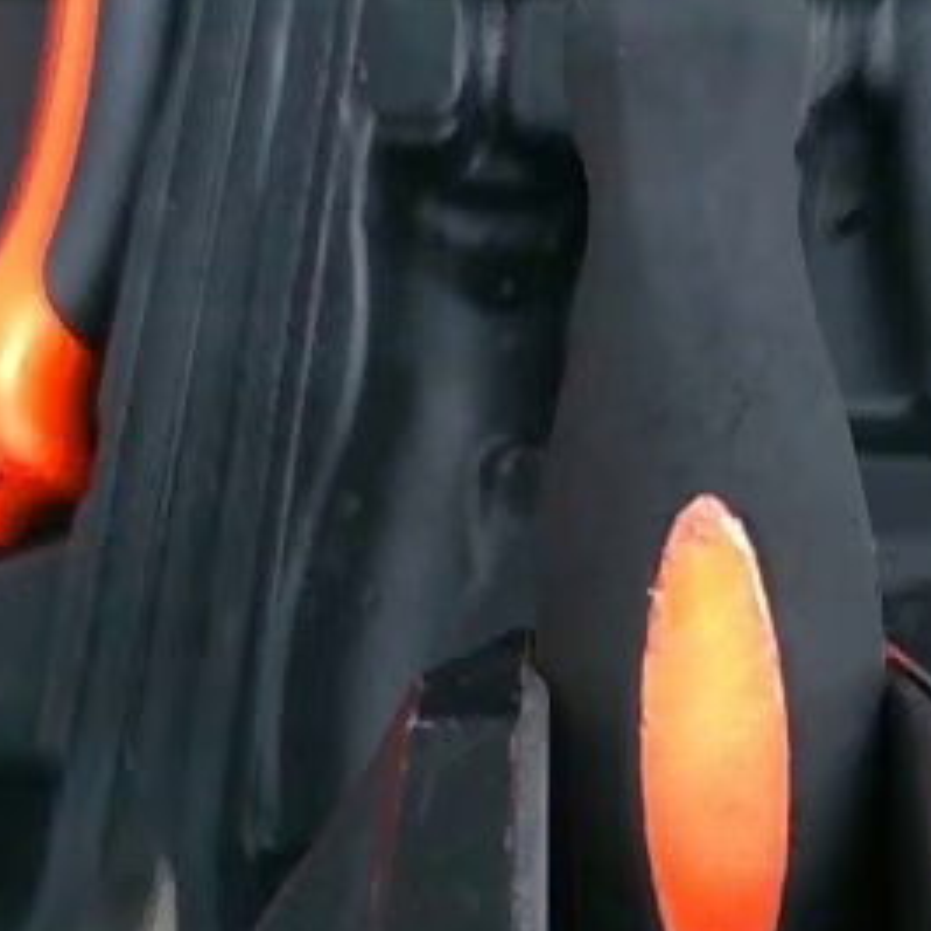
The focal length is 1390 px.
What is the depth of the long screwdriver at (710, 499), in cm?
8.4
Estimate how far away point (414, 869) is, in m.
0.064
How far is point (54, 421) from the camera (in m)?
0.152
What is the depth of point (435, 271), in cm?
15.9
